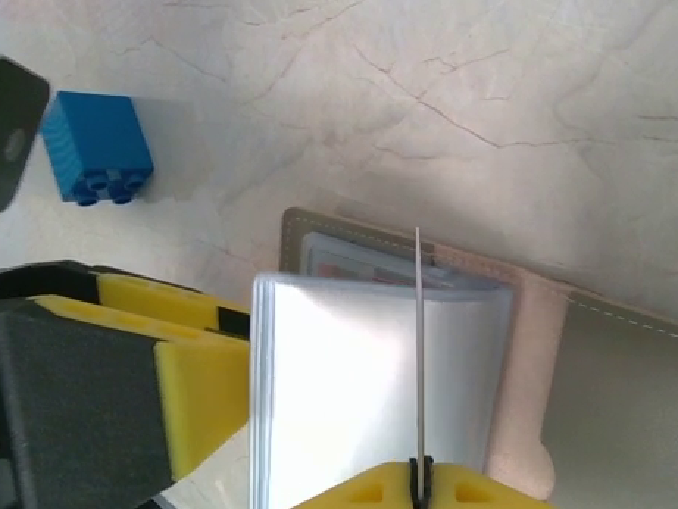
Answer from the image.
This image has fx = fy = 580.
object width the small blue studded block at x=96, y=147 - 4 centimeters
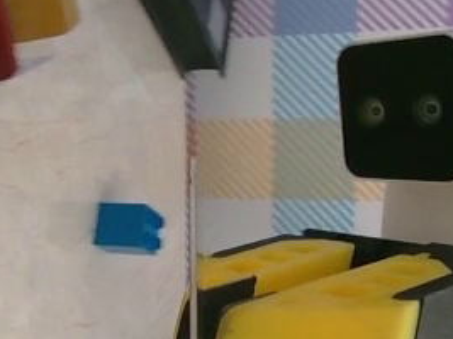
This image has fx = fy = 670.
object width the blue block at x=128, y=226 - 5 centimeters
